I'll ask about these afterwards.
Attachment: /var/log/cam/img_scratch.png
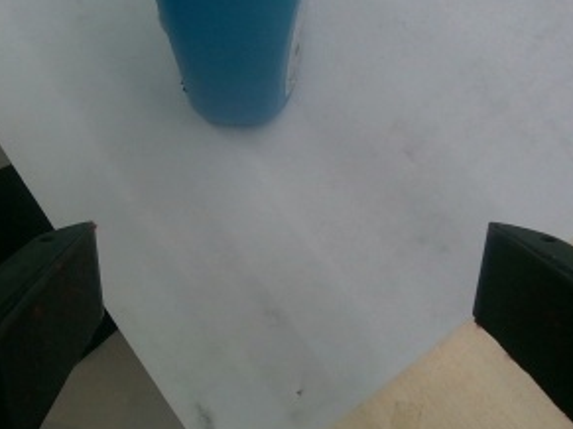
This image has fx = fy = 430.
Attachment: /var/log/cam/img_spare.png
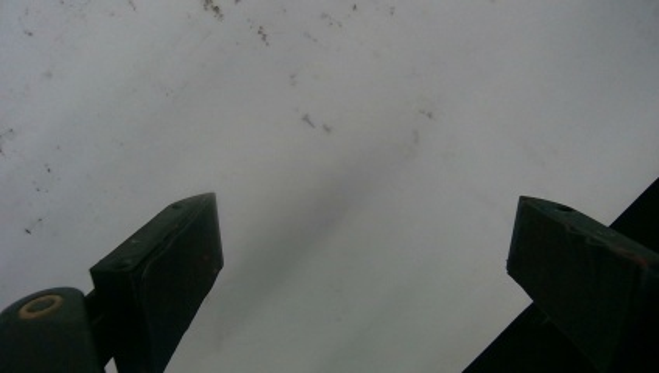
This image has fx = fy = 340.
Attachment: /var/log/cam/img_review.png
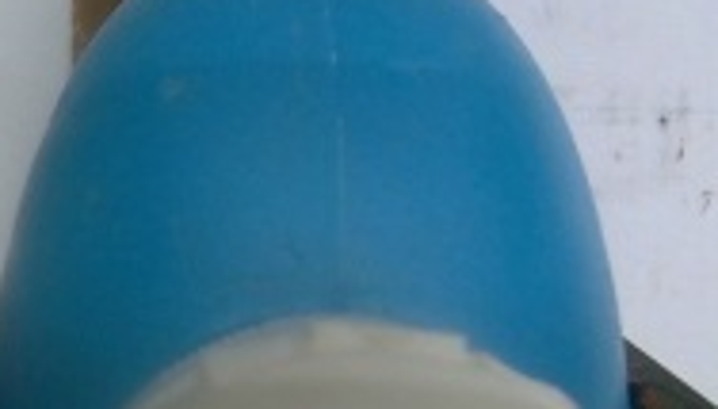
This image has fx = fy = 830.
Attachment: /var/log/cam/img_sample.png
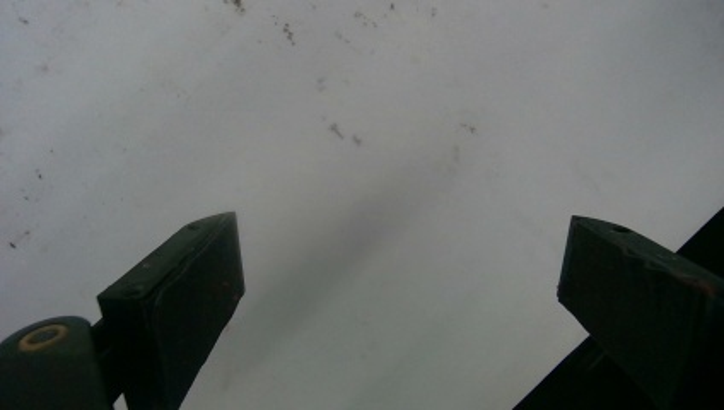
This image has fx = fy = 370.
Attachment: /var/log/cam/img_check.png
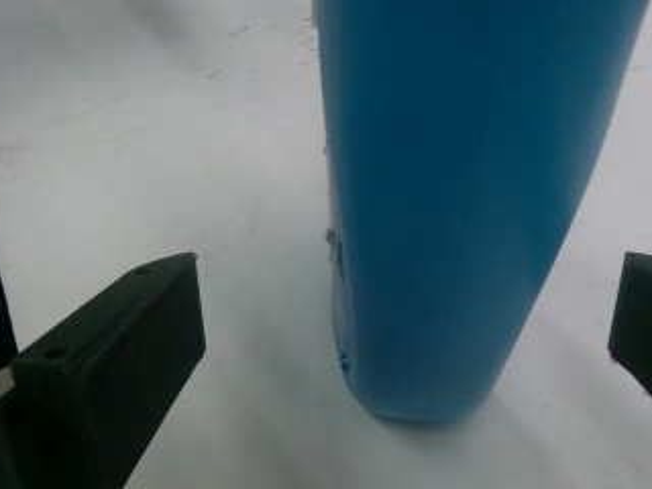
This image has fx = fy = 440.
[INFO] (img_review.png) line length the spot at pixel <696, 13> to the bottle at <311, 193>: 39.4 cm.
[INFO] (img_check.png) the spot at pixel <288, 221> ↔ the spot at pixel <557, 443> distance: 15.6 cm.
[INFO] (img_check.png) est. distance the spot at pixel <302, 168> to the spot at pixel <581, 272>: 15.9 cm.
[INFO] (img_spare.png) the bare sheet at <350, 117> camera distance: 19.1 cm.
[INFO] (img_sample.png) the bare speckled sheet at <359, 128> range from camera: 18.5 cm.
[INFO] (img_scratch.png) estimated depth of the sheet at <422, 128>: 21.3 cm.
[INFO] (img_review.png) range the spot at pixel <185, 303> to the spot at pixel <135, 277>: 0.6 cm.
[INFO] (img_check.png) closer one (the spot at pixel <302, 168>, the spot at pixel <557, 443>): The spot at pixel <557, 443>.
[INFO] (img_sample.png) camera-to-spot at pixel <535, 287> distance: 21.4 cm.
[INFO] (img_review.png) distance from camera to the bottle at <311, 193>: 8.1 cm.
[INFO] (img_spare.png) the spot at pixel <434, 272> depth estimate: 21.3 cm.
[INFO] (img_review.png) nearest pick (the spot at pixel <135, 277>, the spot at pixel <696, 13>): The spot at pixel <135, 277>.
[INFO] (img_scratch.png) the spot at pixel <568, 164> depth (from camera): 21.0 cm.
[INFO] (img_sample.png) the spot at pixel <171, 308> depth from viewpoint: 6.4 cm.
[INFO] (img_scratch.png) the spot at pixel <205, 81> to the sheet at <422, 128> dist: 10.8 cm.
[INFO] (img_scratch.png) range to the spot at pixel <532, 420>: 19.9 cm.
